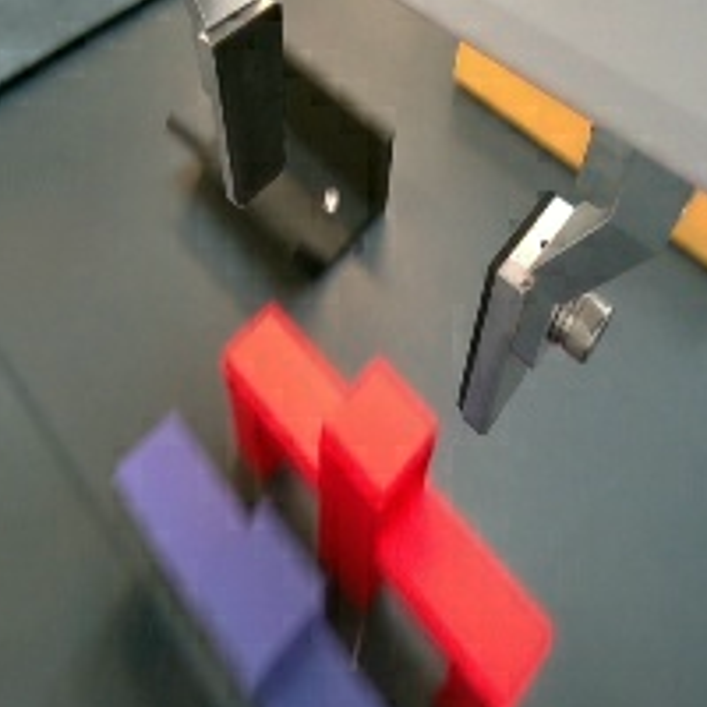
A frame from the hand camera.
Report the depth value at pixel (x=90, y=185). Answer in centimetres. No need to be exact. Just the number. 38
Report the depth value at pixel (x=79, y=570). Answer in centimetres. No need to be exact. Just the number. 24
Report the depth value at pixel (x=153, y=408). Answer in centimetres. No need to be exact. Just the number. 31
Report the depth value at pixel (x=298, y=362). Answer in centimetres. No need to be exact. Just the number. 24
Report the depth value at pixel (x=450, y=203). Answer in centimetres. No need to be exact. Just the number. 39
